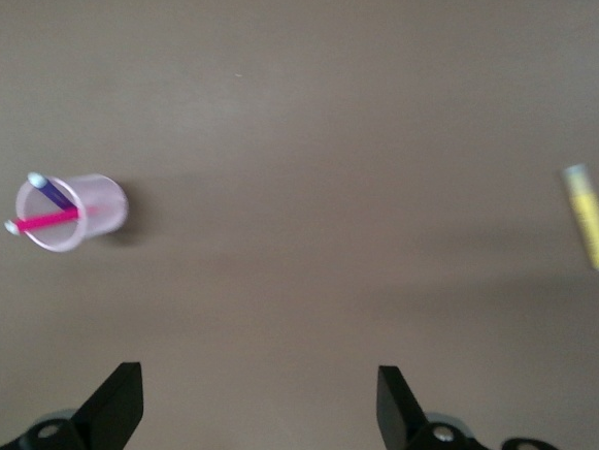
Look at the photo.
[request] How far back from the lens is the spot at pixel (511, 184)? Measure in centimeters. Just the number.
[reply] 48.0
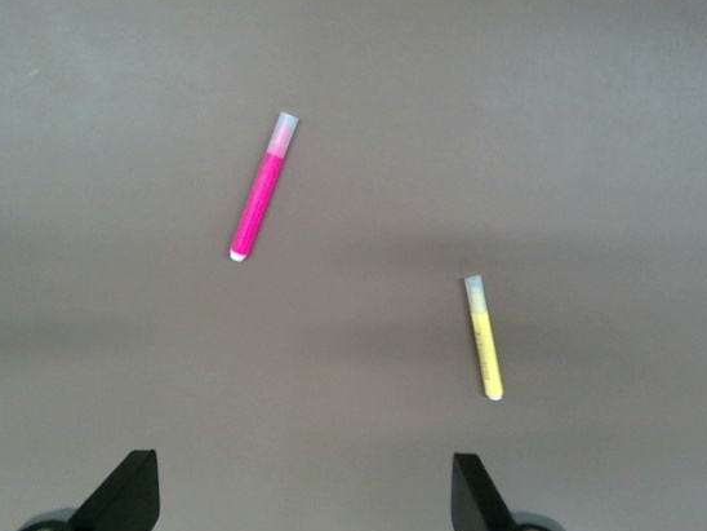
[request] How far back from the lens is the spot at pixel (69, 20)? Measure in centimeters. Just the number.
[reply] 39.1
